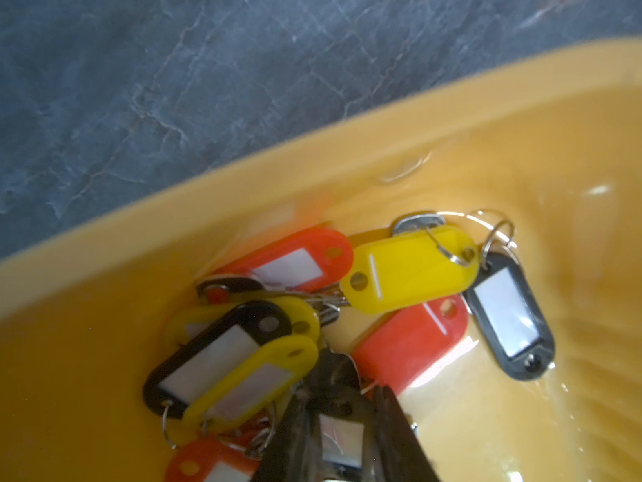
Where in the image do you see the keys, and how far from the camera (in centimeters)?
(409, 271), 9.0 centimeters

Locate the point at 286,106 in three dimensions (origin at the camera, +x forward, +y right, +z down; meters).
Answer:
(0.097, -0.011, -0.044)

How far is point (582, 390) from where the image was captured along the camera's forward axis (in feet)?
0.312

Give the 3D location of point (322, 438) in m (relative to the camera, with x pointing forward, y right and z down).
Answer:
(0.077, 0.001, 0.052)

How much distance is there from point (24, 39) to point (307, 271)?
0.115 m

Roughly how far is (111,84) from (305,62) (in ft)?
0.213

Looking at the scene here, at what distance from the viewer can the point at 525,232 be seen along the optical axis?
3.66 inches

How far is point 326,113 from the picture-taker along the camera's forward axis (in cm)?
9.7

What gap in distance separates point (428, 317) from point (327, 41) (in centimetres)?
9.7

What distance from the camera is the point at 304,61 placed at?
0.096 metres

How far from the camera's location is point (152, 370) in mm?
93

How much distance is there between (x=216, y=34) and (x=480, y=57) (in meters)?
0.093

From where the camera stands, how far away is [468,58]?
95 millimetres

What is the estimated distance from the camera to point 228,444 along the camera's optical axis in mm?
95

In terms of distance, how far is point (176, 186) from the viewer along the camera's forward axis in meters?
0.099
